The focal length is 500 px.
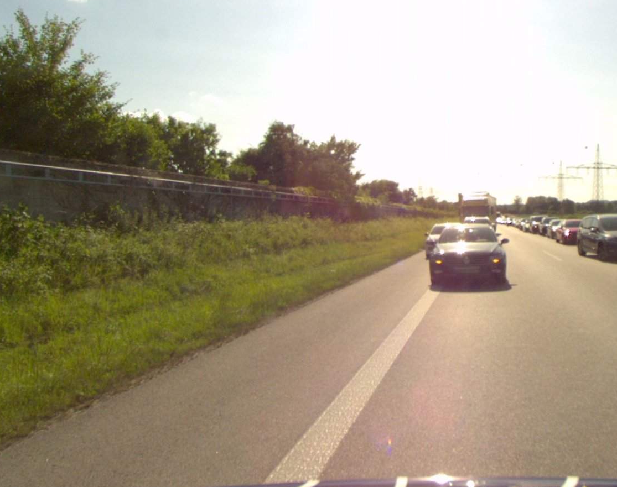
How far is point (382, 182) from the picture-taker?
182 feet

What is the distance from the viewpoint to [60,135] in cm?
1295

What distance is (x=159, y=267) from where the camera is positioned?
40.3 feet

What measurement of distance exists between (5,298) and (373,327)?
5679 mm

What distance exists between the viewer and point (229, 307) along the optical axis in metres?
11.6

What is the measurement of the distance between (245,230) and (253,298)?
677 cm

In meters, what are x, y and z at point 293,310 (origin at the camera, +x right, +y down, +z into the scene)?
(-0.18, 1.31, 10.11)

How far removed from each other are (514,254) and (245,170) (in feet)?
41.3

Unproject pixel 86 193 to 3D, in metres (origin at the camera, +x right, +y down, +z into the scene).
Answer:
(-4.74, -1.13, 12.34)

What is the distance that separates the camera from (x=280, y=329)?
8.46 m

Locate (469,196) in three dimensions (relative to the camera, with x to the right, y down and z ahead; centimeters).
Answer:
(1413, -404, 4165)

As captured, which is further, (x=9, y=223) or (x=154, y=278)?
(x=154, y=278)

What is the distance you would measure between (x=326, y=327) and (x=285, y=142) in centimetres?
2034

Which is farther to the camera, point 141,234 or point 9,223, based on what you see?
point 141,234

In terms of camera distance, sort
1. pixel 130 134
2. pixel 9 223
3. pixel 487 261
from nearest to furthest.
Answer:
pixel 9 223 < pixel 487 261 < pixel 130 134

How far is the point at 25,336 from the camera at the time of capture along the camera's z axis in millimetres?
8066

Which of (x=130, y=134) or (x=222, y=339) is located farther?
(x=130, y=134)

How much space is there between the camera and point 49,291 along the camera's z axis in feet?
31.4

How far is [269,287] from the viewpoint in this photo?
44.0 ft

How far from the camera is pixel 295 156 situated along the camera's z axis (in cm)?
2882

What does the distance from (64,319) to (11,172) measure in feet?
10.6

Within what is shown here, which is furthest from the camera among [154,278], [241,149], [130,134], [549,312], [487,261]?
[241,149]

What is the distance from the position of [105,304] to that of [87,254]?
147 centimetres
